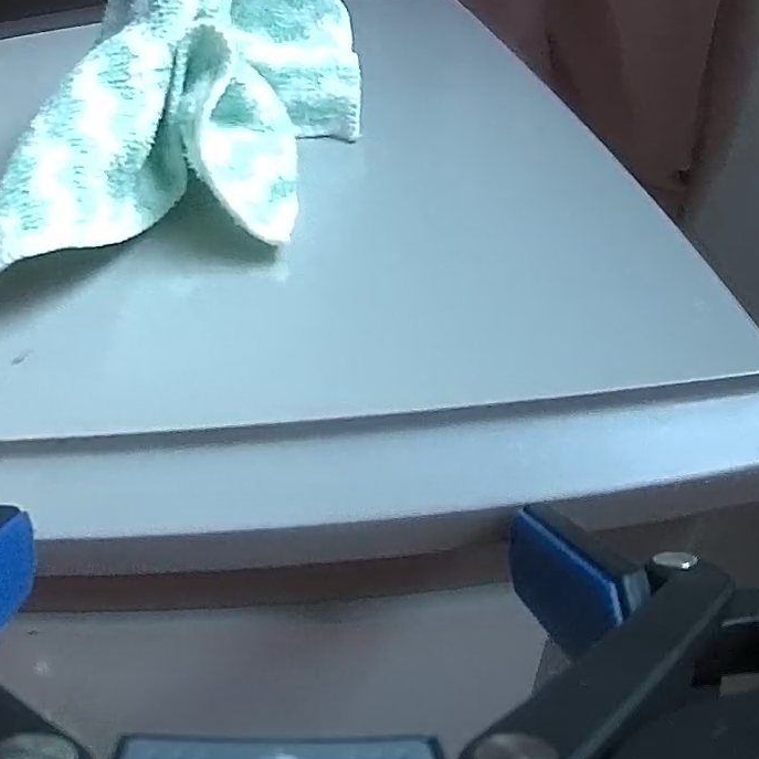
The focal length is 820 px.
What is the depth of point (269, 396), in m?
0.17
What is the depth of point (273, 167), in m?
0.22
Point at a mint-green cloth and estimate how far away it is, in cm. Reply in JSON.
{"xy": [221, 55], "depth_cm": 21.1}
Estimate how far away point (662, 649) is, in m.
0.07
